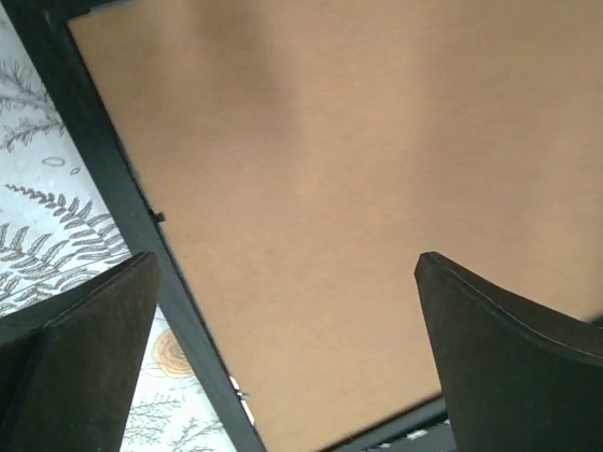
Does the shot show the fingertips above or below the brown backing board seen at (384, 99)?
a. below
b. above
a
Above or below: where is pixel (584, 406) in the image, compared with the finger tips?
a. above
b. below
b
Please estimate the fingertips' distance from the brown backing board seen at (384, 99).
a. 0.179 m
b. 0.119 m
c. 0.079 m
b
